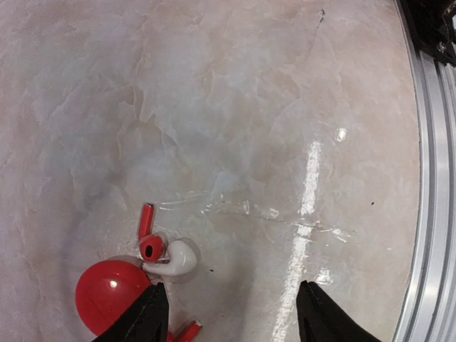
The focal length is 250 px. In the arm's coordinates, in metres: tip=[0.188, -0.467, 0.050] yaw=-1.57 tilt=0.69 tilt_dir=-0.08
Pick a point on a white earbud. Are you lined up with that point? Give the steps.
White earbud: at (182, 258)
Going straight down, the gripper lands at: (226, 277)
Gap right in the picture ≈ -0.024 m
Gap up in the picture ≈ 0.012 m
Picture right, in the arm's axes = (cos(yaw), sin(yaw)) = (cos(-1.57), sin(-1.57)) = (0.001, -1.000)
Picture up, in the arm's axes = (-sin(yaw), cos(yaw)) = (1.000, 0.001)
Move = gap right · picture right + gap up · picture up = -0.024 · (0.001, -1.000) + 0.012 · (1.000, 0.001) = (0.012, 0.024) m
Target = tip + move = (0.188, -0.467) + (0.012, 0.024) = (0.200, -0.443) m
Length of the move = √(0.012² + 0.024²) = 0.027 m
Lined up (within 0.02 m)? 0.027 ≥ 0.02, so no
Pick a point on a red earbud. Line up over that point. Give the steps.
Red earbud: at (151, 244)
Going straight down, the gripper lands at: (226, 277)
Gap right in the picture ≈ -0.040 m
Gap up in the picture ≈ 0.020 m
Picture right, in the arm's axes = (cos(yaw), sin(yaw)) = (cos(-1.57), sin(-1.57)) = (0.001, -1.000)
Picture up, in the arm's axes = (-sin(yaw), cos(yaw)) = (1.000, 0.001)
Move = gap right · picture right + gap up · picture up = -0.040 · (0.001, -1.000) + 0.020 · (1.000, 0.001) = (0.020, 0.040) m
Target = tip + move = (0.188, -0.467) + (0.020, 0.040) = (0.208, -0.427) m
Length of the move = √(0.020² + 0.040²) = 0.045 m
Lined up to begin with (within 0.02 m)? 0.045 ≥ 0.02, so no
